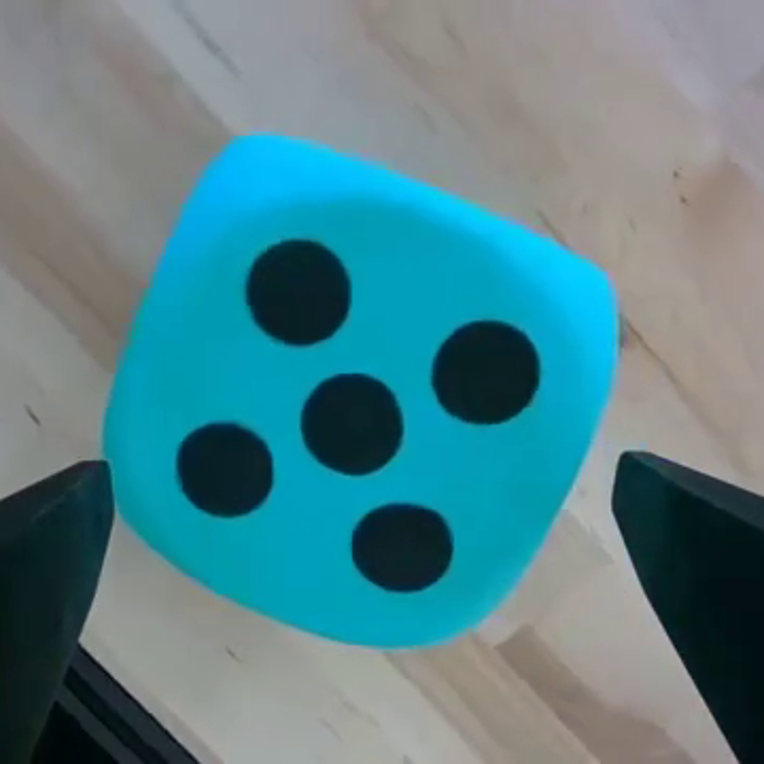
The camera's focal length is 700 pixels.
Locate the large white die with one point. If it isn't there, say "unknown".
unknown
